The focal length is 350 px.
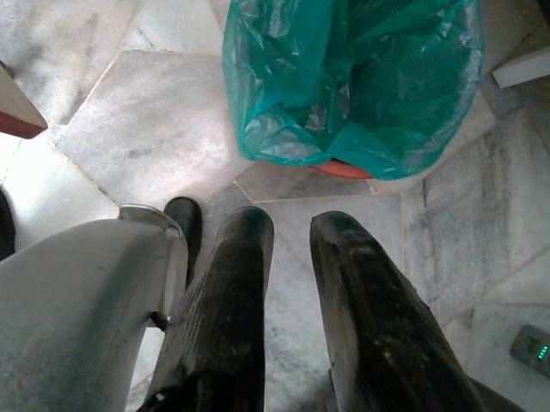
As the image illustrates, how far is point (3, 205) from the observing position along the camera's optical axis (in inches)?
22.71

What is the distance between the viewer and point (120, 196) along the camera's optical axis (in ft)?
1.956

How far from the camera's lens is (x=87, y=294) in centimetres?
14.0

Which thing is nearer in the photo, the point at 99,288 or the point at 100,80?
the point at 99,288

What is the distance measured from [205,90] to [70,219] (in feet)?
1.052

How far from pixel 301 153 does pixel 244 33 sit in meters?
0.121

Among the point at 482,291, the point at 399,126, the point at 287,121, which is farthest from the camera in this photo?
the point at 482,291

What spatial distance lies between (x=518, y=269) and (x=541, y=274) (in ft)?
0.187

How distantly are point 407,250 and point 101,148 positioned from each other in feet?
1.942

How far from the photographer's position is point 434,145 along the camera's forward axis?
0.361m

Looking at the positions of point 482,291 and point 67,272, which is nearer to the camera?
point 67,272

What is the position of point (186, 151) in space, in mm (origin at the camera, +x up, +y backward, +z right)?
(86, -603, -151)

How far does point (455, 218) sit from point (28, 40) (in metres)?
0.822

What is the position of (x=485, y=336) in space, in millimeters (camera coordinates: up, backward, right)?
(-285, -715, 442)

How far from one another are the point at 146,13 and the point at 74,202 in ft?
1.124

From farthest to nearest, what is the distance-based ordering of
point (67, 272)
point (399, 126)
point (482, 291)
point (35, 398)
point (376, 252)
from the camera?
1. point (482, 291)
2. point (399, 126)
3. point (67, 272)
4. point (35, 398)
5. point (376, 252)

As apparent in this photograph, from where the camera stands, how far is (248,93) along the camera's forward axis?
1.049 ft

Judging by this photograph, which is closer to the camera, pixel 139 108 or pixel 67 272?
pixel 67 272

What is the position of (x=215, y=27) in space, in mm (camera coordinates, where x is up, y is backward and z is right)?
(296, -588, -99)

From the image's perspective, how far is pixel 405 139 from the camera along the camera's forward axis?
37.1 centimetres

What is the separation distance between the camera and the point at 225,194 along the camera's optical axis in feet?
2.024

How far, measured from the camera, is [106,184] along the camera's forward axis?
592 mm

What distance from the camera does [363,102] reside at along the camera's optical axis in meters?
0.507
